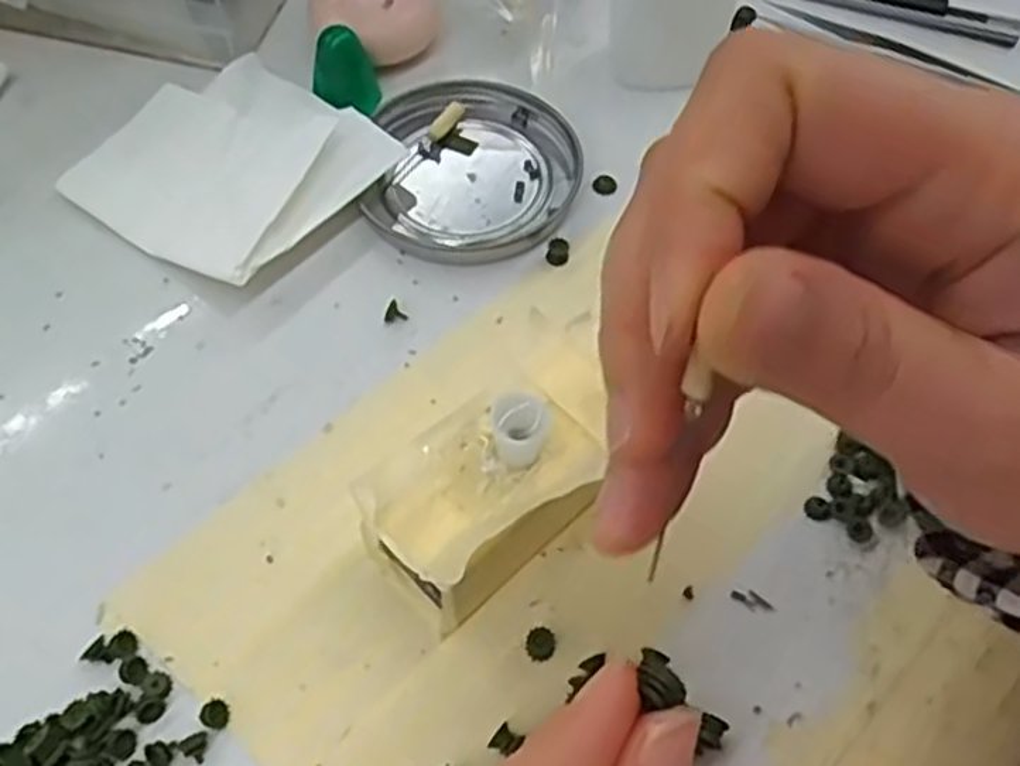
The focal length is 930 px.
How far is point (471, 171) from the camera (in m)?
0.320
